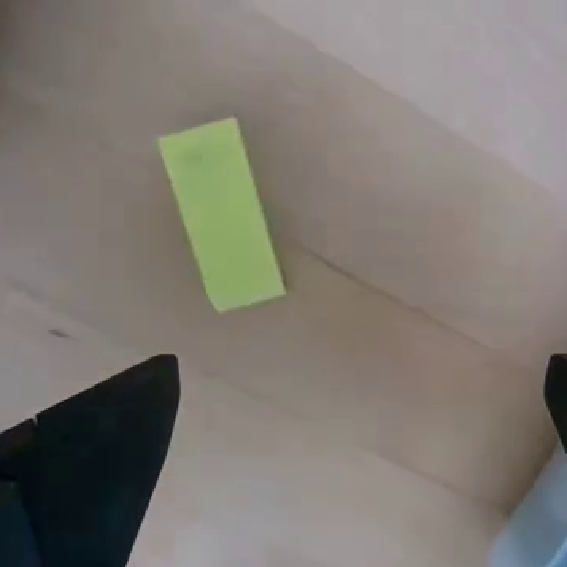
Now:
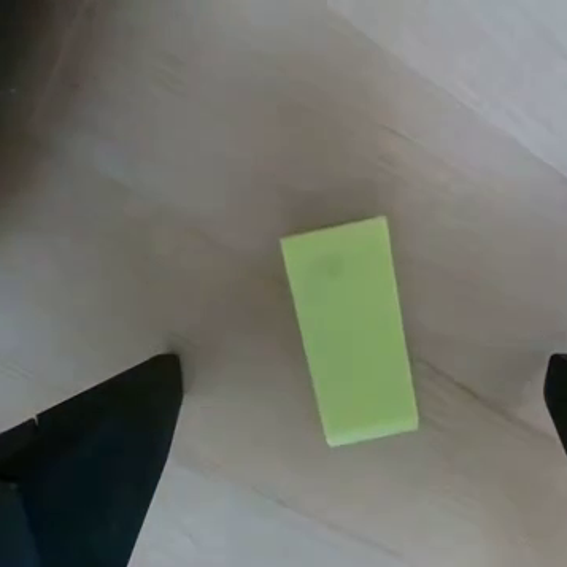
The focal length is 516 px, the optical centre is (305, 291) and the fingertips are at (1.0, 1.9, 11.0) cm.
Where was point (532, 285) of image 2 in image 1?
[366, 172]
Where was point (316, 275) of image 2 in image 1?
[188, 167]
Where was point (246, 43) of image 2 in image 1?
out of view
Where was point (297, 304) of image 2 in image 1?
[177, 192]
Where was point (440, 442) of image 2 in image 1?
[307, 307]
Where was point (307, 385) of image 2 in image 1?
[193, 260]
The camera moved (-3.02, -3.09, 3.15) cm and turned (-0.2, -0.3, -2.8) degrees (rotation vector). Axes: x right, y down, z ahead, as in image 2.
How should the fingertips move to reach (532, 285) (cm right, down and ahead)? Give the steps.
Match in image 1: (366, 172)
Lens distortion: small
With the camera's turn undone = (366, 172) rotated by (0.2, 0.3, 2.8) degrees = (375, 173)
Disparity in x = 375 − 532 = -157 px
Pixels from centre = 375 − 305 = 70 px
Depth = (focal length × move right − pixels from centre × move ahead) ÷ disparity = (516 × (-3.02) − 70 × 3.15) ÷ (-157) = (-1558.32 − 220.5) ÷ (-157) = -1778.82 ÷ (-157) = 11.3 cm
Right of the camera = (x − centre x) × depth ÷ focal length = (532 − 305) × 11.3 ÷ 516 = 5.0 cm
Down from the camera = (y − centre y) × depth ÷ focal length = (285 − 291) × 11.3 ÷ 516 = -0.1 cm
From the fingertips = (right, down, depth) − fingertips = (5.0, -0.1, 11.3) − (1.0, 1.9, 11.0) = (4.0, -2.0, 0.3) cm
Between the fingers? maybe
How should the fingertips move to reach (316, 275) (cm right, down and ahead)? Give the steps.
Match in image 1: (188, 167)
Lens distortion: small
With the camera's turn undone = (188, 167) rotated by (0.2, 0.3, 2.8) degrees = (197, 160)
Disparity in x = 197 − 316 = -119 px
Pixels from centre = 197 − 305 = -108 px
Depth = (focal length × move right − pixels from centre × move ahead) ÷ disparity = (516 × (-3.02) − (-108) × 3.15) ÷ (-119) = (-1558.32 − (-340.2)) ÷ (-119) = -1218.12 ÷ (-119) = 10.2 cm
Right of the camera = (x − centre x) × depth ÷ focal length = (316 − 305) × 10.2 ÷ 516 = 0.2 cm
Down from the camera = (y − centre y) × depth ÷ focal length = (275 − 291) × 10.2 ÷ 516 = -0.3 cm
From the fingertips = (right, down, depth) − fingertips = (0.2, -0.3, 10.2) − (1.0, 1.9, 11.0) = (-0.8, -2.2, -0.8) cm
Between the fingers? no
